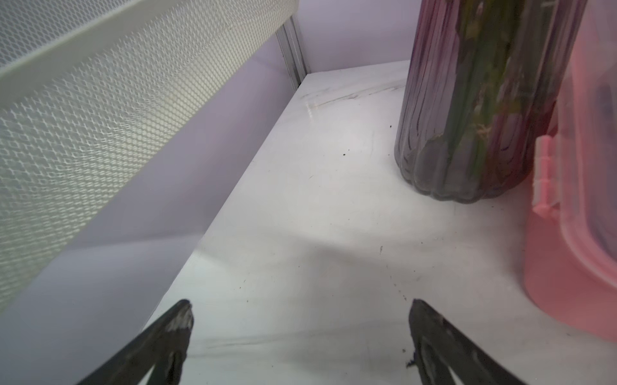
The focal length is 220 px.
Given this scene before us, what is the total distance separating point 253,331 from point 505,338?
0.180 metres

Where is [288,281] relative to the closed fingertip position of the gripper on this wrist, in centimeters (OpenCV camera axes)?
(-1.5, 3.0, 10.8)

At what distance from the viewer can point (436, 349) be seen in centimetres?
7.8

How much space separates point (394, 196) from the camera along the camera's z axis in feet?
0.733

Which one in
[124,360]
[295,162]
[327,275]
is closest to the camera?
[124,360]

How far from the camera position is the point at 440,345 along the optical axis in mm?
75

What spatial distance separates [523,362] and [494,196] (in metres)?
0.110

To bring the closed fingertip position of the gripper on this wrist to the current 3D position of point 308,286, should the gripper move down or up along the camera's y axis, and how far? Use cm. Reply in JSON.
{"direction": "down", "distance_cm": 3.1}

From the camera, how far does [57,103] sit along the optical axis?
0.099 m

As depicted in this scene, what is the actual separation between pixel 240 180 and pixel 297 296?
0.638 feet

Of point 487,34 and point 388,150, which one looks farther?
point 388,150

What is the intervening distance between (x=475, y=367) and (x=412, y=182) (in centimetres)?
17.5

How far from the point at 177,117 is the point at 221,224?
16.1cm

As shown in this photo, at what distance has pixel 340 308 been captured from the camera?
17.5 cm

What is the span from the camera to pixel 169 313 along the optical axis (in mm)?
82

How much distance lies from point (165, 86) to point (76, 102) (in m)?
0.047

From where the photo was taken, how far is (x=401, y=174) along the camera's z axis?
0.229 m

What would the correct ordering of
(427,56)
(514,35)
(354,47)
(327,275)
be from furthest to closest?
(354,47), (327,275), (427,56), (514,35)

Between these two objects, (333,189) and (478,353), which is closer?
(478,353)

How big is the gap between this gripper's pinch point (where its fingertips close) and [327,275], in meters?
0.104

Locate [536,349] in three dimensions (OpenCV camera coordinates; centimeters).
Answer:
(13.7, 8.9, 12.8)

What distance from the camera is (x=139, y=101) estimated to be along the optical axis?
0.128 metres

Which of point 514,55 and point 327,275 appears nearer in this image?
point 514,55

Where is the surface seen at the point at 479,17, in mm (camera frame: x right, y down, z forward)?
(96, -88, 117)

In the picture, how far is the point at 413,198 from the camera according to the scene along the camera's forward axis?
0.215m

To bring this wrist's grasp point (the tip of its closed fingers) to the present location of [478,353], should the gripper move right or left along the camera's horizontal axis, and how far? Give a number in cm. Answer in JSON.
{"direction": "right", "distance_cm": 5.2}

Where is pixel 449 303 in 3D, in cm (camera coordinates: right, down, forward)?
(10.4, 7.6, 15.5)
